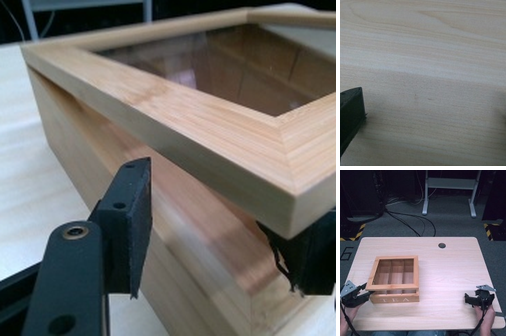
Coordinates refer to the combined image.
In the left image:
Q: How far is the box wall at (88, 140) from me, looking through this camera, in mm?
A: 164 millimetres
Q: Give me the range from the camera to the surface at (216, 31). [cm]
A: 29.5 centimetres
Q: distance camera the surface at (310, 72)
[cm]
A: 25.2 centimetres
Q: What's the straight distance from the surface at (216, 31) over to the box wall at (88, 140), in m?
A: 0.198 metres
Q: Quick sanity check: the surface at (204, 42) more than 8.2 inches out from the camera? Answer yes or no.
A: yes
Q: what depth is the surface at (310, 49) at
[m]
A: 0.257 metres
